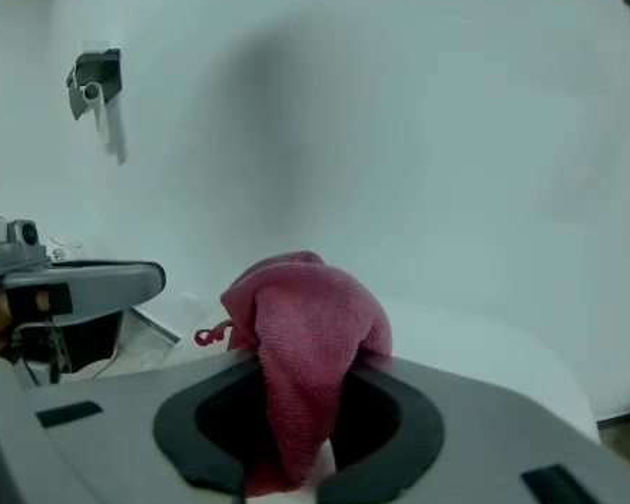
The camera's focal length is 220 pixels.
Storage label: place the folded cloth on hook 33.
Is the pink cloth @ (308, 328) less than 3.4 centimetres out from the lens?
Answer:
no
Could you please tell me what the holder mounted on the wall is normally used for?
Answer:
It is normally used to hold a roll of toilet paper.
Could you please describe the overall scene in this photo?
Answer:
A gripper in the foreground is holding a bunched-up pink cloth with a small loop on it. Behind it are a plain pale wall with a toilet paper holder mounted on it and a smooth white surface. Another grey gripper-like device can be seen at the left edge.
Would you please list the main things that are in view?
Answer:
In view are a pink cloth, a grey and black gripper, another grey device at the left, a wall-mounted paper holder and a pale wall.
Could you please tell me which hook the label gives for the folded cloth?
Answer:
Hook 33.
